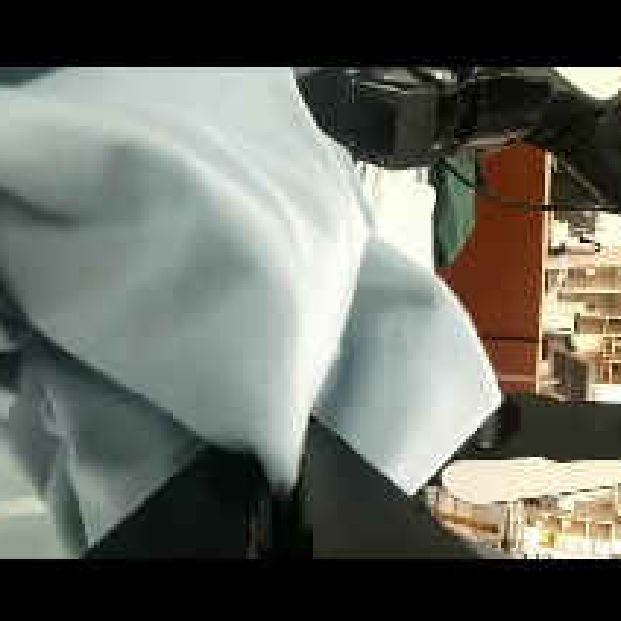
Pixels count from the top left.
Judge whether point (581, 285) lies more than 480cm away from the camera. True or false?
false
Depth check: which is nearer the camera, point (391, 215) or point (584, 288)? Tell me briefly.
Point (391, 215) is closest.
Quick one: depth of point (531, 282), in centimetres? Tell me briefly.
Approximately 115cm.
Is point (616, 537) at a shallower depth than point (508, 347)? True or false?
false
How far off is point (391, 215) from point (581, 285), in centimetres? Tell me briefly.
~221cm
